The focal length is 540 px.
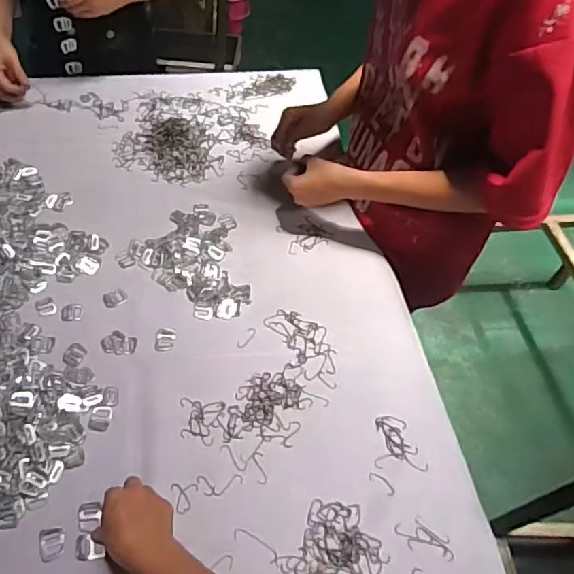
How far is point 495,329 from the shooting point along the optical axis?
6.425ft

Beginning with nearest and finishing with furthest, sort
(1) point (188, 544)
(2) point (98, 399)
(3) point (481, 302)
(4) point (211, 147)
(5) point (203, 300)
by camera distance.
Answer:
(1) point (188, 544) < (2) point (98, 399) < (5) point (203, 300) < (4) point (211, 147) < (3) point (481, 302)

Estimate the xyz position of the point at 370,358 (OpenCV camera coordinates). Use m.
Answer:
(0.110, 0.100, 0.776)

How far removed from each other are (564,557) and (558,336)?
744 millimetres

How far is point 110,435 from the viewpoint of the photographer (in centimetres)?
64.8

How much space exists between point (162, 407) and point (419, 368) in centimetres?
35.4

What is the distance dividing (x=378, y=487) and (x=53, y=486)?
0.38 metres

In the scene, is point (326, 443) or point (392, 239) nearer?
point (326, 443)

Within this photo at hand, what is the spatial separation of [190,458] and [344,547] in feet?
0.66

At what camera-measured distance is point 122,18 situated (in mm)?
1215

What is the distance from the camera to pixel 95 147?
1.00m

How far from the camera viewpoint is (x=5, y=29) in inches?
41.30

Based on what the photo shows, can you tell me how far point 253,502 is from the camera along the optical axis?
62.7 centimetres

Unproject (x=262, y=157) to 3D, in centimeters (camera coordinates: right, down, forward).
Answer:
(-5.2, -24.4, 103.5)

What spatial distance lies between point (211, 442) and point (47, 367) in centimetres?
24.3

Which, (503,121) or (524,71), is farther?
(503,121)

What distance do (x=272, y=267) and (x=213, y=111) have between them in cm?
45.0

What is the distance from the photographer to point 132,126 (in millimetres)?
1056

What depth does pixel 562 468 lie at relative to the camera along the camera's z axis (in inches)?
59.30

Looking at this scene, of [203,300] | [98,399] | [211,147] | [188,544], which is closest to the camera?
[188,544]

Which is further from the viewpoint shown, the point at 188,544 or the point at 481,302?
the point at 481,302

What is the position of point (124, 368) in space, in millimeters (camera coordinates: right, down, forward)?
(-223, 112, 712)

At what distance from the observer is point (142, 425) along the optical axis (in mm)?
664
